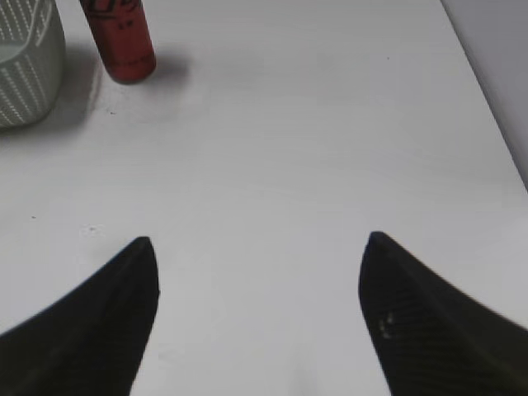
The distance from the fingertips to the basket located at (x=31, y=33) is 381 mm.
